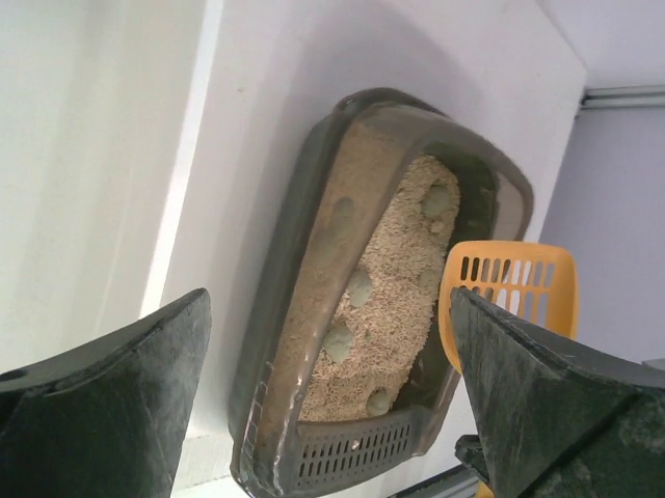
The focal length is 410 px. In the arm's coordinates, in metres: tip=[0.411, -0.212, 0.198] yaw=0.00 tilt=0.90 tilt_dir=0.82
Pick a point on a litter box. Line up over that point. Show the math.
Litter box: at (285, 455)
Spot straight below the gripper: (164, 226)
Offset right in the picture ≈ 0.041 m
Offset up in the picture ≈ -0.166 m
Picture right, in the arm's axes = (cos(yaw), sin(yaw)) = (cos(0.00), sin(0.00)) = (1.000, 0.000)
Picture up, in the arm's axes = (-sin(yaw), cos(yaw)) = (0.000, 1.000)
Move = offset right · picture right + offset up · picture up = 0.041 · (1.000, 0.000) + (-0.166) · (0.000, 1.000) = (0.041, -0.166) m
Target = tip + move = (0.411, -0.212) + (0.041, -0.166) = (0.452, -0.378) m
Distance to move = √(0.041² + (-0.166)²) = 0.171 m
Lined up before moving (within 0.02 m)? 0.171 ≥ 0.02, so no
